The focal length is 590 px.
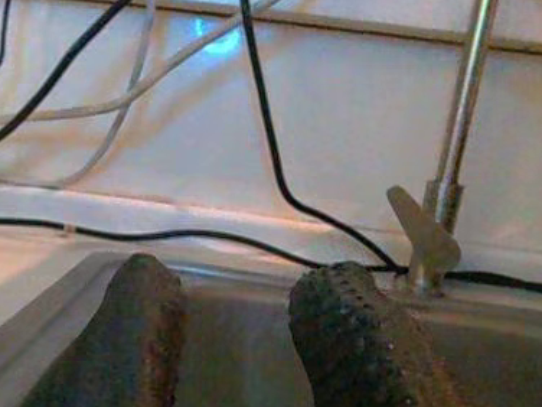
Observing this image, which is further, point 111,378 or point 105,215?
point 105,215

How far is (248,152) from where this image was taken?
505 millimetres

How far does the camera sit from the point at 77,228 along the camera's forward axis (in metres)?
0.482

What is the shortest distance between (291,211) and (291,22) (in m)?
0.157

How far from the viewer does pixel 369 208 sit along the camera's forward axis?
51.8 centimetres

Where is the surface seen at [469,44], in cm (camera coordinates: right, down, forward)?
(14.2, -11.5, 44.6)

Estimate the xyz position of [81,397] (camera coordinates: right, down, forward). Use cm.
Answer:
(-2.1, 2.2, 6.2)

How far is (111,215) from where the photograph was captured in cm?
49.6

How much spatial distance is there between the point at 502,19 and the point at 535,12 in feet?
0.077

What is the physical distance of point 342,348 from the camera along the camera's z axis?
0.082 m

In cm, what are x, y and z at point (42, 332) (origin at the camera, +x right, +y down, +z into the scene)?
(-11.6, 6.5, 27.9)

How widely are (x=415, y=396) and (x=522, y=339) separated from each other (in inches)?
16.04

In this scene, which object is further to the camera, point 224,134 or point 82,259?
point 224,134

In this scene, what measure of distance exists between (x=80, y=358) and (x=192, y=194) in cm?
44.4

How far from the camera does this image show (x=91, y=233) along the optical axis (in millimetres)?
484

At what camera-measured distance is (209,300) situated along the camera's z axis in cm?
40.8

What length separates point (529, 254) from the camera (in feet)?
1.749

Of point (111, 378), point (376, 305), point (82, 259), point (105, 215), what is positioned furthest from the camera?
point (105, 215)

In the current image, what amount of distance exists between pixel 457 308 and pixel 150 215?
10.17 inches

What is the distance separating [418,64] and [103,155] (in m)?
0.276

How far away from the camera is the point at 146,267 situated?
0.100m

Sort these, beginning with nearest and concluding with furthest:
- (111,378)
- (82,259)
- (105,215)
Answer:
1. (111,378)
2. (82,259)
3. (105,215)
